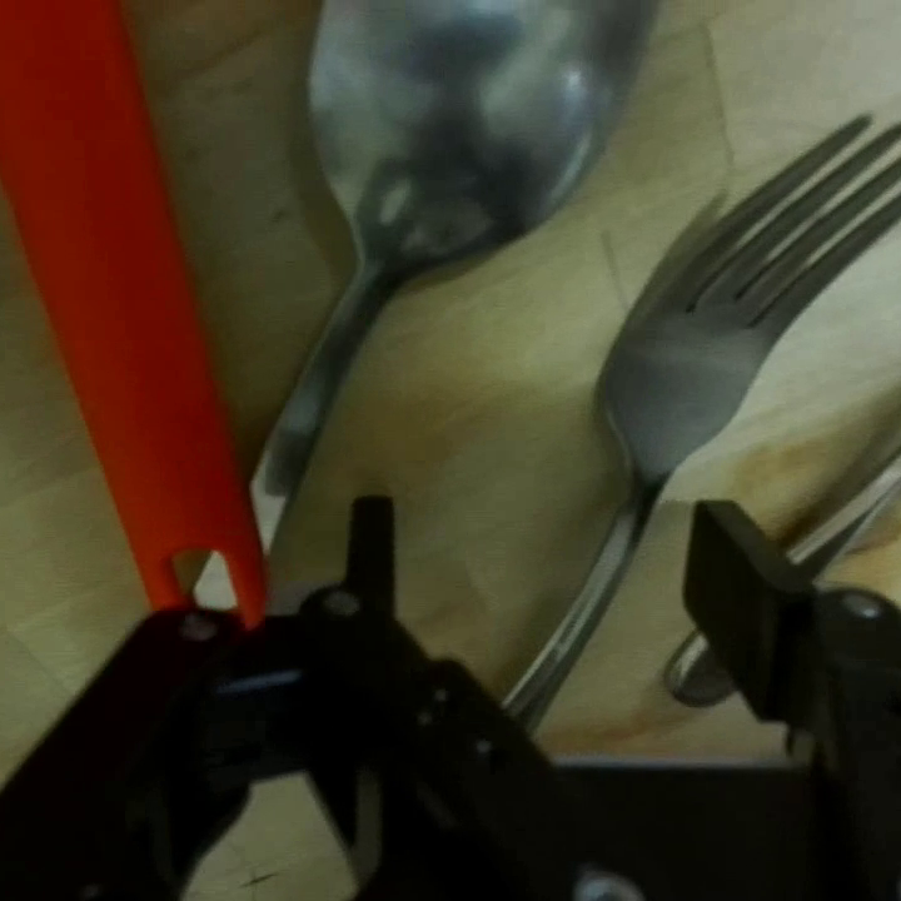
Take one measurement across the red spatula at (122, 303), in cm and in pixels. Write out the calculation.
Real size ≈ 2.0 cm
Edges: (53, 327), (191, 281)
Size in the image = √((191 − 53)² + (327 − 281)²) = 145 px
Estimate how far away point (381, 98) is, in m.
0.11
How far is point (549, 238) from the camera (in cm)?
14.0
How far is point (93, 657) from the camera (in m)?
0.18
